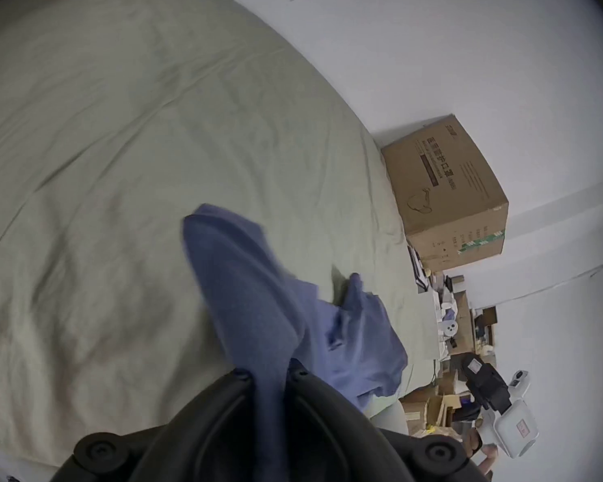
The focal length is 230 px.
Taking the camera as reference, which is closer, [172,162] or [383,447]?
[383,447]

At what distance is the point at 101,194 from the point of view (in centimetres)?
12.8

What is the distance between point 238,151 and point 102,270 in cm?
20.8

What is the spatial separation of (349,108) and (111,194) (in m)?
1.119

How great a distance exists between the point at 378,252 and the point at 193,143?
1.557ft

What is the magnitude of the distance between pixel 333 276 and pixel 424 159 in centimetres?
101.9

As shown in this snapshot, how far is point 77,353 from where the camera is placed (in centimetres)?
8.3

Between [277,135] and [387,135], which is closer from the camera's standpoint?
[277,135]

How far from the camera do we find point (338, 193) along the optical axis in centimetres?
46.3

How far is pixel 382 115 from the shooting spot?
107.6 cm

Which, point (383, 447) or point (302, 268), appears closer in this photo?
point (383, 447)

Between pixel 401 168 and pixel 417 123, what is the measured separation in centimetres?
29.8

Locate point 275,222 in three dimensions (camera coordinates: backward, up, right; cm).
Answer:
(-27.9, 2.3, -3.2)

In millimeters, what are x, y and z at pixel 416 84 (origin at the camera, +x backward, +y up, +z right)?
(-886, 770, 578)

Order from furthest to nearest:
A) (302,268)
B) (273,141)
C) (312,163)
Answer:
1. (312,163)
2. (273,141)
3. (302,268)

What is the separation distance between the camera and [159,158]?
0.178 m

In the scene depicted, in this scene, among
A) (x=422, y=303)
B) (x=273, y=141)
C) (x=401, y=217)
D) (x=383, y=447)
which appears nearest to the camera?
(x=383, y=447)

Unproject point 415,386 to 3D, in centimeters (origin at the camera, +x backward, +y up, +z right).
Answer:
(-59.1, -45.1, 38.2)

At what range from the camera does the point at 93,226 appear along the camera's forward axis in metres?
0.118

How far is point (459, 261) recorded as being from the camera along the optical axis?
1.106 m

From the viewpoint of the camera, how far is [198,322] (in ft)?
0.539

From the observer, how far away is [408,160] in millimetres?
1100

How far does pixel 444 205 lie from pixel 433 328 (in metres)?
0.516
